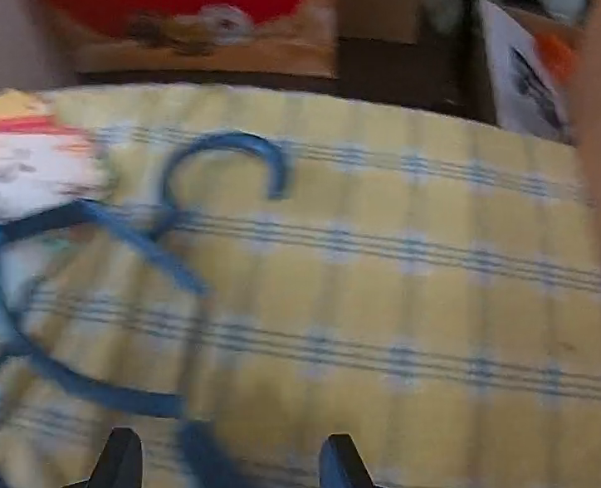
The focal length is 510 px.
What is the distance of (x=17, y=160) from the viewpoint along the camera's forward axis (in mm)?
230

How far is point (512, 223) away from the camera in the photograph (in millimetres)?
204

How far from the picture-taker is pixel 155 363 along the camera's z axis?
169 mm

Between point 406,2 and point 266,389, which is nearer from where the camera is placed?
point 266,389

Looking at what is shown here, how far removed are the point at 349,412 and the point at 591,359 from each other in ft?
0.317

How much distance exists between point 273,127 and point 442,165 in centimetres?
7.9

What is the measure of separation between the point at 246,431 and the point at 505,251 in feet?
0.403

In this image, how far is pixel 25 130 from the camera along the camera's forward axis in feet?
0.798

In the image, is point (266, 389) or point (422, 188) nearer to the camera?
point (266, 389)

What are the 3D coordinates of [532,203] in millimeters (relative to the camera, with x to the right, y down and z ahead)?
(103, -20, 211)

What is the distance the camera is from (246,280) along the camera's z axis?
189 millimetres

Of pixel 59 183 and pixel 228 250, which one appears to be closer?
pixel 228 250

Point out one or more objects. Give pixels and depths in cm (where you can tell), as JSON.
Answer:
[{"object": "yellow checked cloth", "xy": [407, 290], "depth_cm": 18.6}, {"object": "blue hanger", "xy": [109, 389]}]

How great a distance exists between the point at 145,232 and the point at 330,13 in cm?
37.7

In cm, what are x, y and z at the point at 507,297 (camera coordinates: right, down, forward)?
(8.0, 1.8, 18.4)

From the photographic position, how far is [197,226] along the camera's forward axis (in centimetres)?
20.4

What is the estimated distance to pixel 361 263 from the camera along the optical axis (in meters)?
0.193

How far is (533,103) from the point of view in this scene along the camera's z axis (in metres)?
0.485
